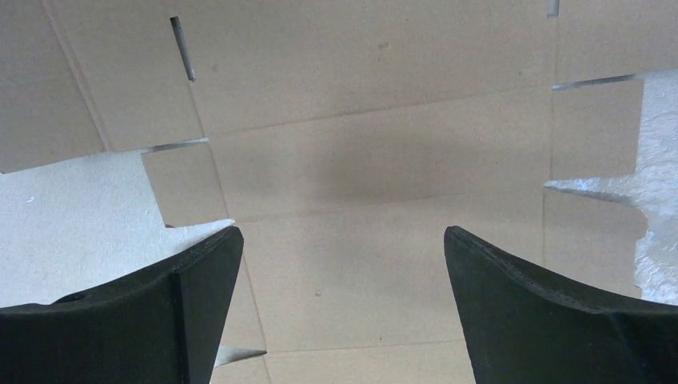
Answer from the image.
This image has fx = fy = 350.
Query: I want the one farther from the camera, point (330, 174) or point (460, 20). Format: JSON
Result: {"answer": "point (330, 174)"}
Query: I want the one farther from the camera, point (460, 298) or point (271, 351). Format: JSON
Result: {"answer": "point (271, 351)"}
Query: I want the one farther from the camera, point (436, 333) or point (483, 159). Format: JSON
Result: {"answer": "point (436, 333)"}
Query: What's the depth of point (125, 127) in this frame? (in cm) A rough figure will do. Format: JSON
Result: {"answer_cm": 19}
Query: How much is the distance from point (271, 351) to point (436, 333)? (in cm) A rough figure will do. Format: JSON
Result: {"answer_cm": 11}
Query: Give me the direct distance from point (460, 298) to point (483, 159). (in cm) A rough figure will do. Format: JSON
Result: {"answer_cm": 8}
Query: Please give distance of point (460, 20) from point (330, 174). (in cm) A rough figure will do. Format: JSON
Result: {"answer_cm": 10}
